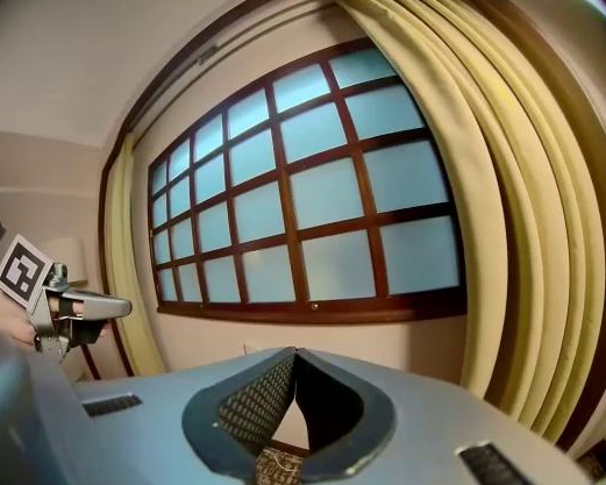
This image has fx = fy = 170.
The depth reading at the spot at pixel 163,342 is 99.8cm.
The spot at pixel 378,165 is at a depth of 53.2cm.
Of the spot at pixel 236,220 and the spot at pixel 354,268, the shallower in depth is the spot at pixel 354,268.
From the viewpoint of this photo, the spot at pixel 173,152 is 95.0cm away.
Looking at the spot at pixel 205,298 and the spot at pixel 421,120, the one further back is the spot at pixel 205,298.
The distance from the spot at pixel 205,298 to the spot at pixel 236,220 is 45.1cm.
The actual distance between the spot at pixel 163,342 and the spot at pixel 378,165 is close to 173.9cm.
